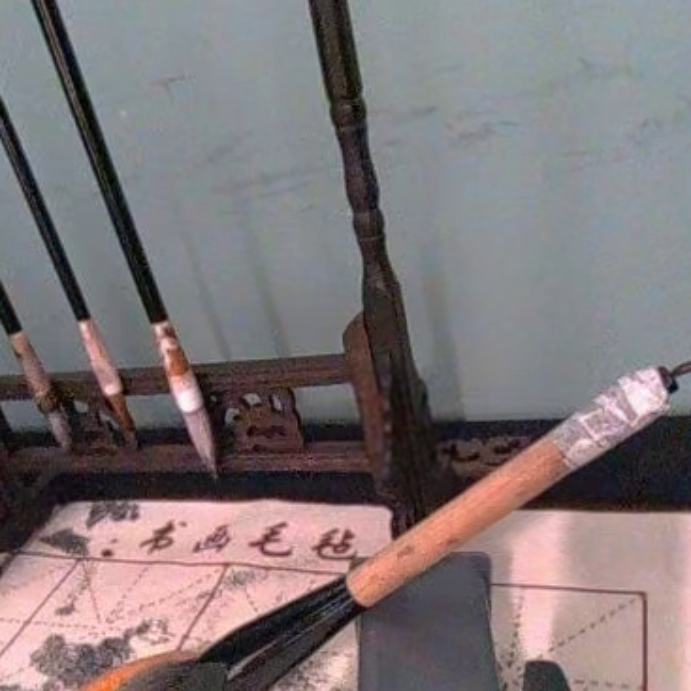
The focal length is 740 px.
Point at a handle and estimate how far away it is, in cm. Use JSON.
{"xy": [633, 403], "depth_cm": 20.0}
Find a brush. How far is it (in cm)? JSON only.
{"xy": [582, 432], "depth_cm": 20.7}
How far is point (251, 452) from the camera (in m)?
0.365
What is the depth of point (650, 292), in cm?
39.0
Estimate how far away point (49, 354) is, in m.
0.546
